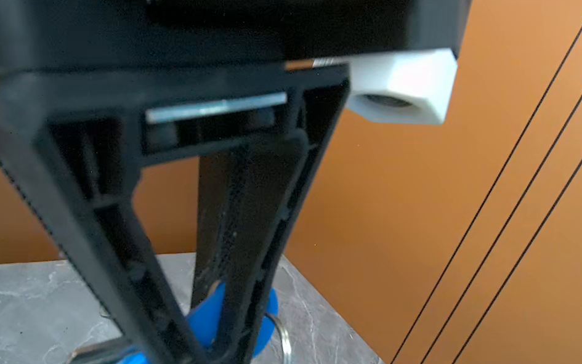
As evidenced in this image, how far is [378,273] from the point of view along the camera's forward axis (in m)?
0.694

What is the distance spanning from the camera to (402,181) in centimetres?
67.5

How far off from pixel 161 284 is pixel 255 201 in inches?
1.19

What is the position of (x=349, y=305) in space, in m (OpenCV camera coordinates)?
(0.102, 0.207, 0.734)

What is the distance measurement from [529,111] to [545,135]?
3.6 centimetres

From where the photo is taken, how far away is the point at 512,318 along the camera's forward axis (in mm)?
546

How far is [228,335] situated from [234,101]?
56 mm

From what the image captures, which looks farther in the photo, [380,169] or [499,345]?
[380,169]

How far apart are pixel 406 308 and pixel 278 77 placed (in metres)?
0.640

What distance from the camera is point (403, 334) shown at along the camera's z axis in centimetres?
65.4

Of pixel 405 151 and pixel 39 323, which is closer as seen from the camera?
pixel 39 323

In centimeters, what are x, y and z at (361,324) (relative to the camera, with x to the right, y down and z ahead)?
(11.9, 23.3, 71.2)

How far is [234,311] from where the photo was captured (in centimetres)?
9.9

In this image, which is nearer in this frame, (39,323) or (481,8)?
(39,323)

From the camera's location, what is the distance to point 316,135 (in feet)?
0.293

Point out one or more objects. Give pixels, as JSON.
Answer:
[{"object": "silver key", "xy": [88, 361]}]

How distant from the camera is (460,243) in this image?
1.969 feet

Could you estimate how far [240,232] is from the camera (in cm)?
9.9
